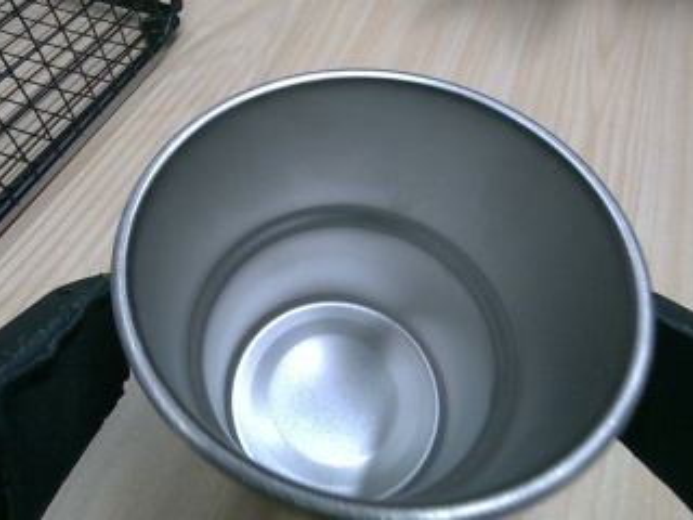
At which pixel can you see the cup, and how far away, in centimetres?
380,293, 12.7 centimetres
